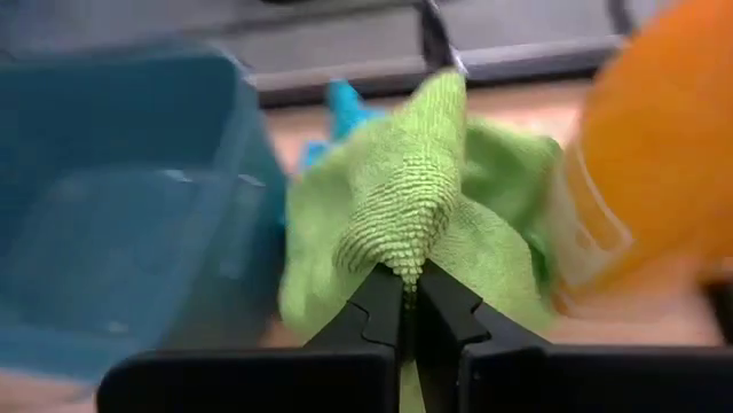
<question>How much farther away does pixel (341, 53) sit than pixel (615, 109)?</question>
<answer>256 millimetres</answer>
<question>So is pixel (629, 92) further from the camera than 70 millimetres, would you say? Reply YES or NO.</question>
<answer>YES</answer>
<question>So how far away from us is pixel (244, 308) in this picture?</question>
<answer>214 millimetres</answer>
